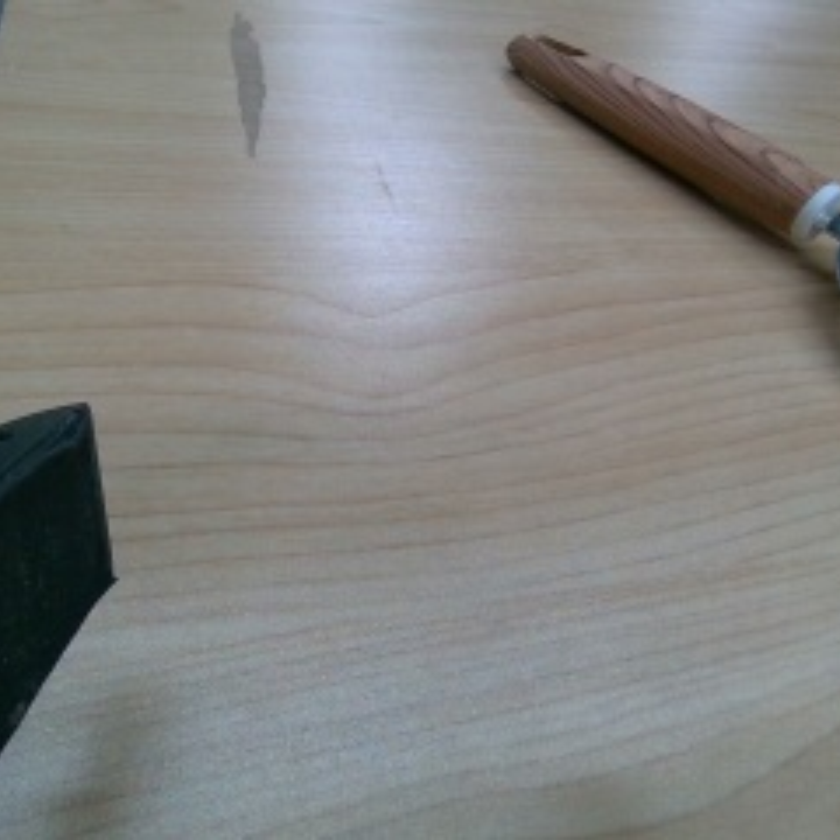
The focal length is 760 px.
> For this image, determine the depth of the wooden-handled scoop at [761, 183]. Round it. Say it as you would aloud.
eight inches
